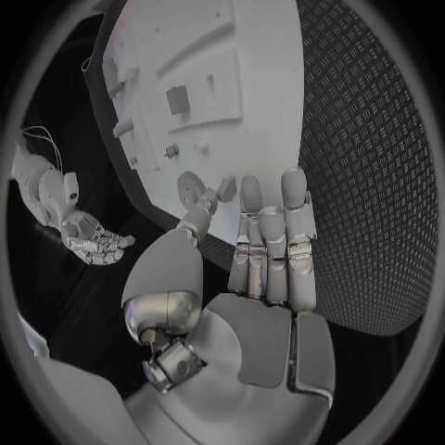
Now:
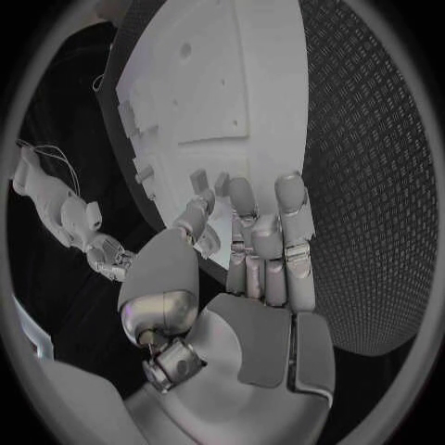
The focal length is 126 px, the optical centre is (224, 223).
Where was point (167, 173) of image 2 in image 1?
[147, 122]
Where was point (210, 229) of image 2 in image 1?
[194, 176]
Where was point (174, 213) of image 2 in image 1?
[156, 175]
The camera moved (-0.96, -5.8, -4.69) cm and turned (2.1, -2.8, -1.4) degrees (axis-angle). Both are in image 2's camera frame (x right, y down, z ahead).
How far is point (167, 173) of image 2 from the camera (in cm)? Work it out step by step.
Match in image 1: (147, 122)
Lens distortion: too large to triangulate
Estimated depth ≈ 22.2 cm
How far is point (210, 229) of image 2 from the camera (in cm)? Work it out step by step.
Match in image 1: (194, 176)
Lens distortion: too large to triangulate
Estimated depth ≈ 22.6 cm
